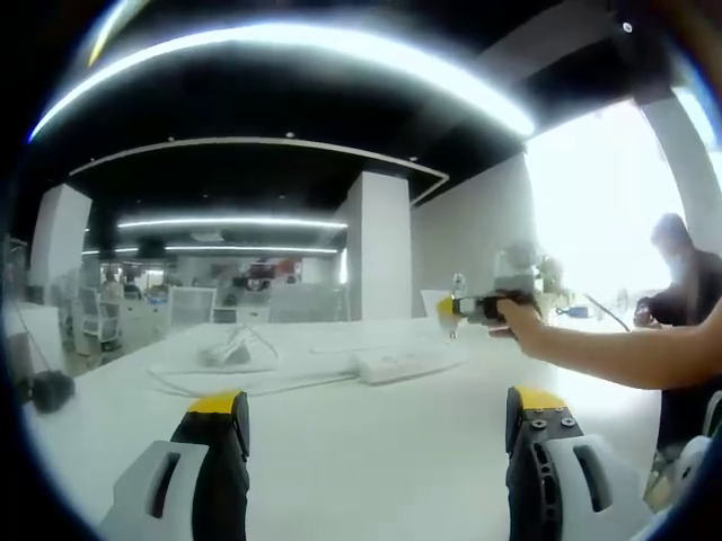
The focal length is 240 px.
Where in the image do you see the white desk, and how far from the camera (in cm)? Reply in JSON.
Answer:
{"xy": [339, 451], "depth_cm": 16.5}

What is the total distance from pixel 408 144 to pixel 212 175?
9.100ft

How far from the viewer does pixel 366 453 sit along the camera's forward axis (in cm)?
16.2

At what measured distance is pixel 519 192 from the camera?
6.968 ft

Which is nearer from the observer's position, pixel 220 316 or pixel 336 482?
pixel 336 482

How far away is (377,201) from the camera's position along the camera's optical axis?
10.125 ft

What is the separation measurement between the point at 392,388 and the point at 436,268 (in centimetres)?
355.0

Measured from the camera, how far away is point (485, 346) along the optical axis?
20.58 inches

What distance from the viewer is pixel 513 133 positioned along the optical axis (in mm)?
1905

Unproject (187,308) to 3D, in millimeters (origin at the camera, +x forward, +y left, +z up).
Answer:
(1401, 1375, -192)

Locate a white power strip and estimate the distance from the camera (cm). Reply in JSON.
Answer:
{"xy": [401, 363], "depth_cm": 35.2}

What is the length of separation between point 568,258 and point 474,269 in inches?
52.74

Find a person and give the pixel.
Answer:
(683,287)

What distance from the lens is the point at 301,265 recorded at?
474.2 cm

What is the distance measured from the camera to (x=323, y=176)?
10.432 ft

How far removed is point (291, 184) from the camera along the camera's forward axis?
3299 mm

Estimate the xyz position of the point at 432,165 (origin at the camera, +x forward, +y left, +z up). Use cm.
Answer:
(290.2, -83.9, 160.2)

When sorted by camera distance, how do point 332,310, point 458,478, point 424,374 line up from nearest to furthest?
point 458,478
point 424,374
point 332,310

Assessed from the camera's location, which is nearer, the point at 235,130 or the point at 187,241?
the point at 235,130

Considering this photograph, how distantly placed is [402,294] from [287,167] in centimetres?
235.8
